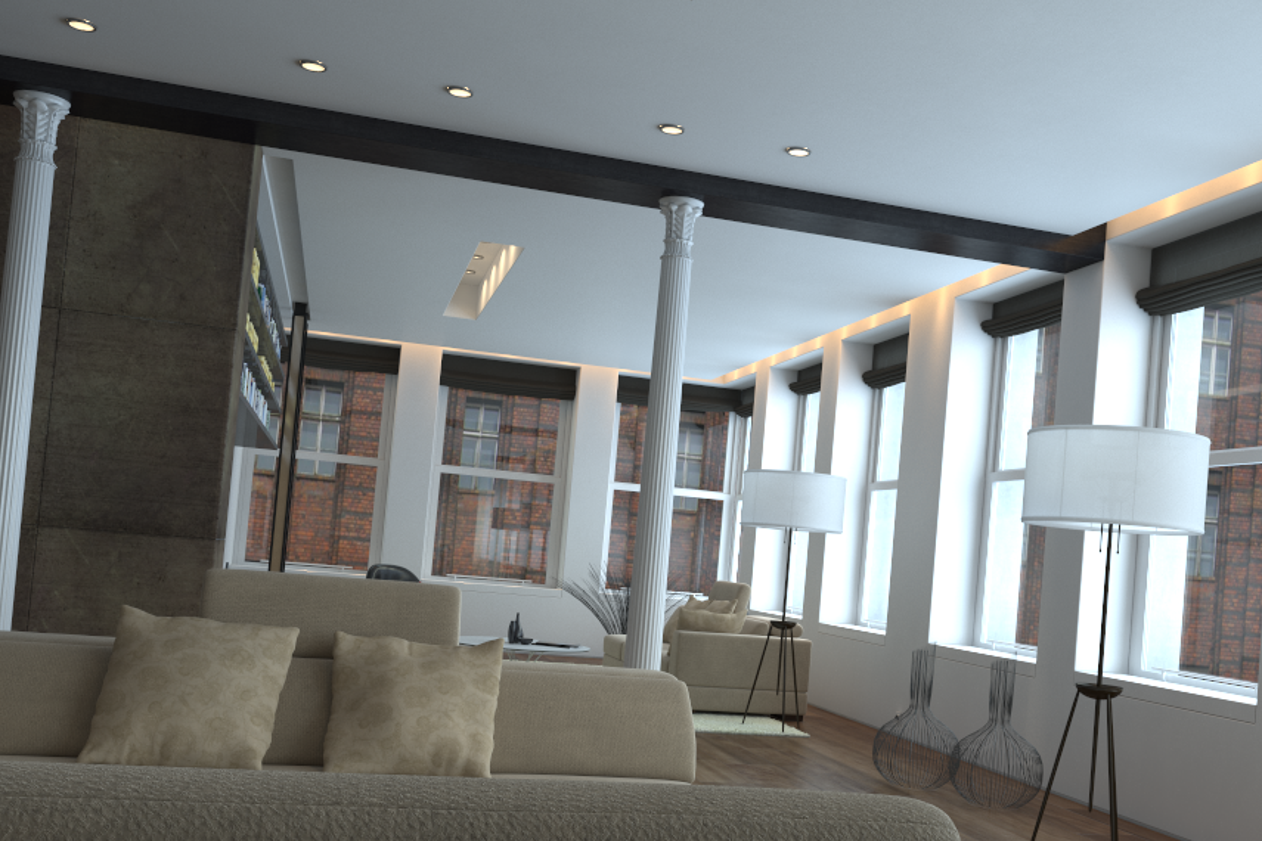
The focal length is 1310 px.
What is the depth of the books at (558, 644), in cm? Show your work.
Edge pixels: (532, 642), (580, 648)
Actual span: about 34.2 cm
Span in the image = sqrt((580 - 532)^2 + (648 - 642)^2) = 48 px
Distance = focal length * actual span / span in the image = 1310 * 34.2 / 48 = 933.4 cm
